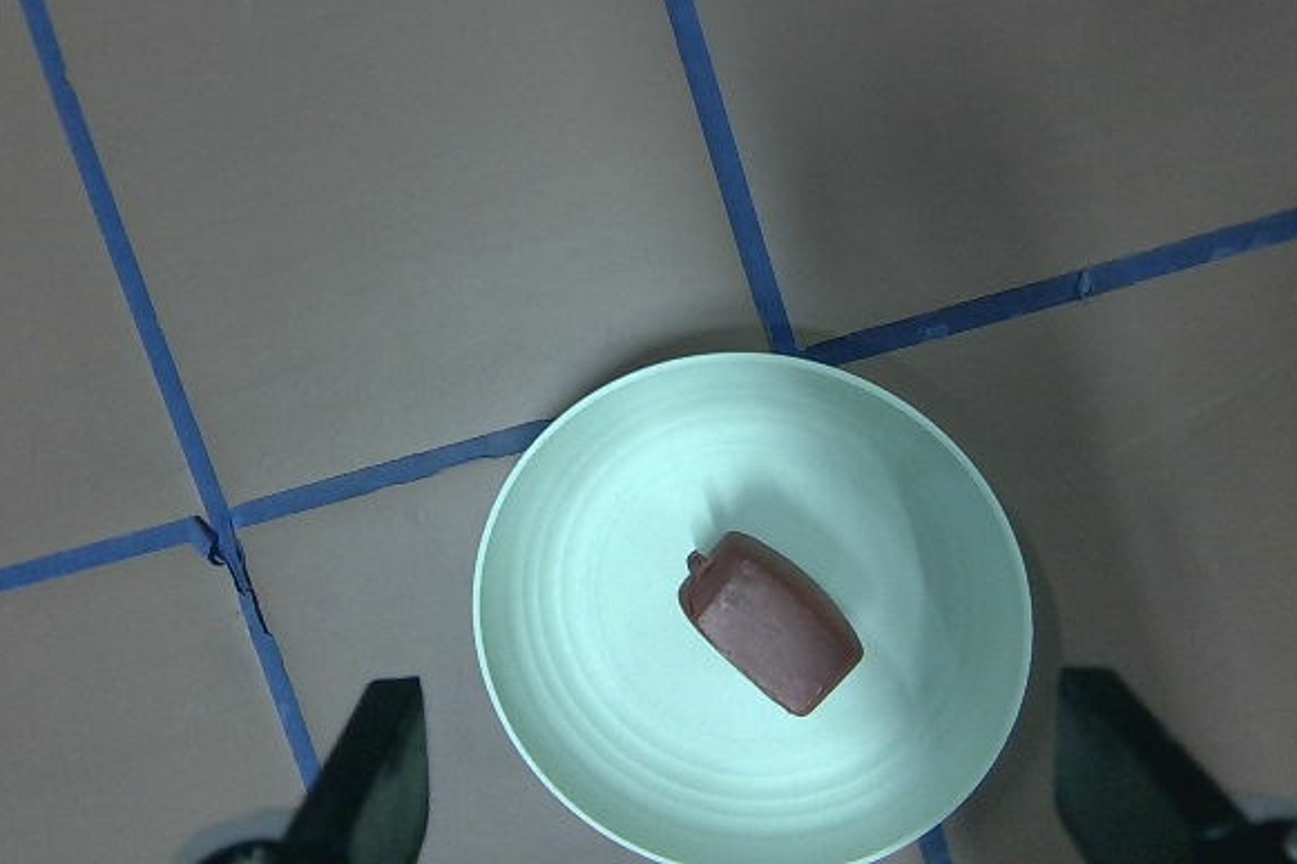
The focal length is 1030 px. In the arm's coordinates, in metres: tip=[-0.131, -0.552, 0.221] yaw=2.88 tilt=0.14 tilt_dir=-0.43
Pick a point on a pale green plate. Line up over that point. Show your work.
Pale green plate: pixel (793, 452)
Where the gripper would land: (773, 433)
Gap right in the image ≈ 0.007 m
Gap up in the image ≈ -0.007 m
Image right, in the arm's axes = (cos(yaw), sin(yaw)) = (cos(2.88), sin(2.88)) = (-0.966, 0.259)
Image up, in the arm's axes = (-sin(yaw), cos(yaw)) = (-0.259, -0.966)
Move = gap right × image right + gap up × image up = 0.007 × (-0.966, 0.259) + (-0.007) × (-0.259, -0.966) = (-0.005, 0.009) m
Goal = tip + move = (-0.131, -0.552) + (-0.005, 0.009) = (-0.136, -0.543) m
Distance to move = √((-0.005)² + 0.009²) = 0.010 m
Lined up to begin with (within 0.02 m)? 0.010 < 0.02, so yes
